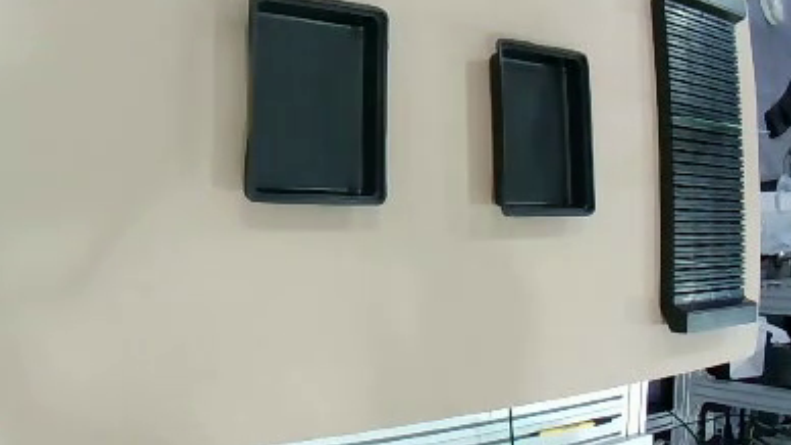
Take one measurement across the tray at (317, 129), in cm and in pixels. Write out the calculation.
True size ≈ 13.1 cm
Opposite edges: (249, 96), (386, 96)
Size in pixels = 386 - 249 = 137 px
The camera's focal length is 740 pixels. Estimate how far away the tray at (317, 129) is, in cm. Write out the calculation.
Distance = focal length · true size / size in pixels = 740 · 13.1 / 137 = 70.8 cm
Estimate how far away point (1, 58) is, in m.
0.54
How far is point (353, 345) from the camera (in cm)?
70.4
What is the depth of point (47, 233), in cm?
56.8
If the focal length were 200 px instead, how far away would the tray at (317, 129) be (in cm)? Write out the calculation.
Distance = focal length · true size / size in pixels = 200 · 13.1 / 137 = 19.1 cm
